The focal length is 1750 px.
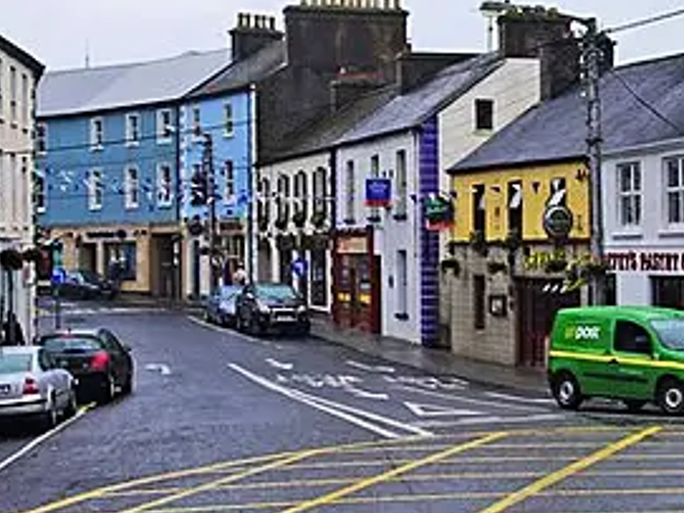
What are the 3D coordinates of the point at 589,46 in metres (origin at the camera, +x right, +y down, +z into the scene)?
(5.00, -4.23, 35.11)

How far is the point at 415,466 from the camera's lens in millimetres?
21786

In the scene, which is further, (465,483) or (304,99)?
(304,99)

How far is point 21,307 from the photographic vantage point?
170 ft

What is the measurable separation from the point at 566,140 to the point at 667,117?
16.1 ft

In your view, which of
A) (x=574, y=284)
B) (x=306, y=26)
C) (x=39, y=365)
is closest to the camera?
(x=39, y=365)

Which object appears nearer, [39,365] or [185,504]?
[185,504]

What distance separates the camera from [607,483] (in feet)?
62.8

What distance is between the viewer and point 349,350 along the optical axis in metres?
51.3

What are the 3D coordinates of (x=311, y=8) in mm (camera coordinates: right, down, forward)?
(-1225, -10001, 70433)

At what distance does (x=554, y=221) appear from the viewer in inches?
1597

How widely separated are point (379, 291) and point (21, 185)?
12.9 metres

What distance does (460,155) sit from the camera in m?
51.5

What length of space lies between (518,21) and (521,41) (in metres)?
0.68

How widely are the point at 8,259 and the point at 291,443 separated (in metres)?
22.7

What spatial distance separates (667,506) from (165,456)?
9378 mm

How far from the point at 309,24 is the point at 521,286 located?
95.6 ft

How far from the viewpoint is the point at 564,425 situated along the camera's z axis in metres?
27.5

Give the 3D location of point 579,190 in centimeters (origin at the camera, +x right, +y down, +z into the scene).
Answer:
(551, -152, 4047)

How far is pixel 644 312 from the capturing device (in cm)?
2982

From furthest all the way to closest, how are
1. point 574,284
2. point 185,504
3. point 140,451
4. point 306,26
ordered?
point 306,26
point 574,284
point 140,451
point 185,504

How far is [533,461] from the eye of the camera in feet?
71.9

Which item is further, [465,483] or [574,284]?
[574,284]
